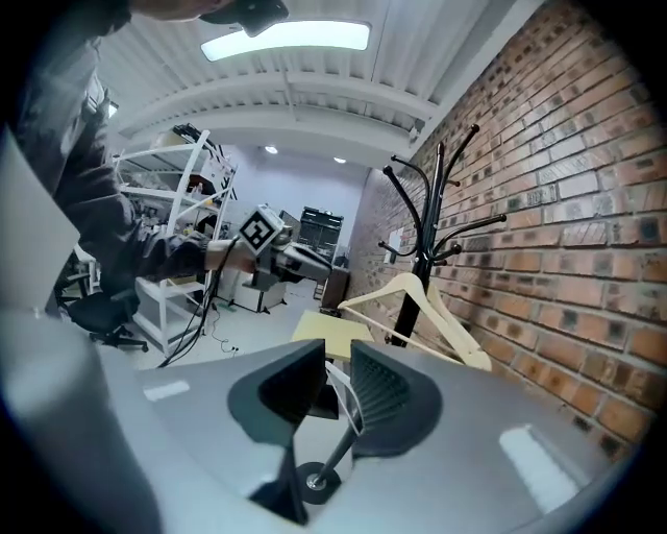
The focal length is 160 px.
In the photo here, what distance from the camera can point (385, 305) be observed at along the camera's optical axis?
119.2cm

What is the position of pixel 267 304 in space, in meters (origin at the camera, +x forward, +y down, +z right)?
(2.825, 0.783, -1.291)

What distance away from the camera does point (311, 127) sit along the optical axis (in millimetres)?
1403

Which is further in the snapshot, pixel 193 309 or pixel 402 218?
pixel 193 309

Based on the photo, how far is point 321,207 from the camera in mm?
4329

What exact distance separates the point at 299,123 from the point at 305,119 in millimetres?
89

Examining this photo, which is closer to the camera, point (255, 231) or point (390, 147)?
point (255, 231)

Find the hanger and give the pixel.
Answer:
(423, 306)

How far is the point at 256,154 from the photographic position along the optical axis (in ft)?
13.445

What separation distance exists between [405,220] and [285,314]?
2.645 meters

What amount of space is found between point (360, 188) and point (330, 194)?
866 mm

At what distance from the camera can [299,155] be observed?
4.204 m

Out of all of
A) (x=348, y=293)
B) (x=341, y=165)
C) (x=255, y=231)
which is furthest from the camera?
(x=341, y=165)

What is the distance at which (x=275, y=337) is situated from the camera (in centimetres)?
202.6

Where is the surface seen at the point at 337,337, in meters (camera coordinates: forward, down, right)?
(1.066, 0.532, 0.015)

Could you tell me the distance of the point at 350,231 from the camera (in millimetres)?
4349

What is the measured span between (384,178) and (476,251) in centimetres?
226.0

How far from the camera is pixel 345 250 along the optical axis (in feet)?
14.415
